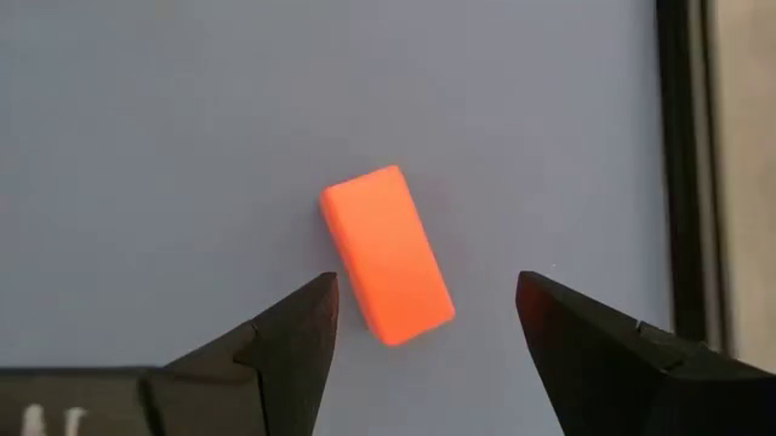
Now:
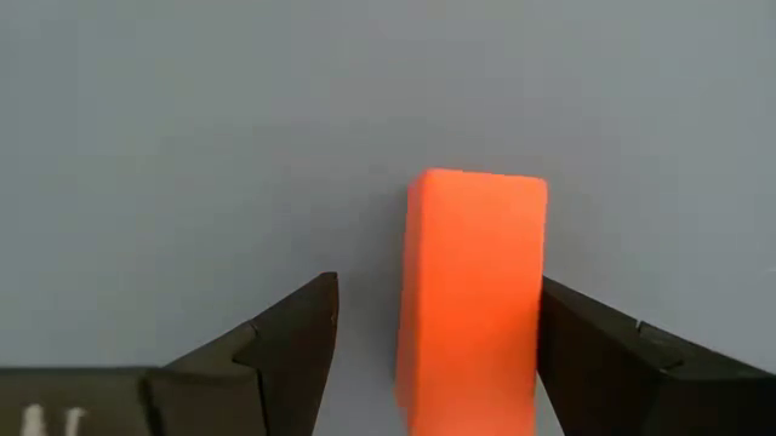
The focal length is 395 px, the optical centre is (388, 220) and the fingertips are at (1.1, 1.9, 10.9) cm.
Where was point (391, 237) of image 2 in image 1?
[316, 247]
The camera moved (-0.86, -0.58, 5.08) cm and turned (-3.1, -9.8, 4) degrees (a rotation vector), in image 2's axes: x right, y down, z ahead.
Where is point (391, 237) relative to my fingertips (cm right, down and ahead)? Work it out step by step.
Same point in image 1: (316, 247)
Lens distortion: small
Without the rotation = (316, 247) rotated by (3.1, 9.8, -4) degrees = (386, 228)
Disparity in y = 228 - 237 = -9 px, too small to triangulate
Estimated depth ≈ 11.8 cm
Right of the camera = (x - centre x) * depth / focal length = (391 - 388) * 11.8 / 395 = 0.1 cm
Down from the camera = (y - centre y) * depth / focal length = (237 - 220) * 11.8 / 395 = 0.5 cm
Offset = (right, down, depth) - fingertips = (0.1, 0.5, 11.8) - (1.1, 1.9, 10.9) = (-1.0, -1.4, 0.9) cm
Between the fingers? maybe
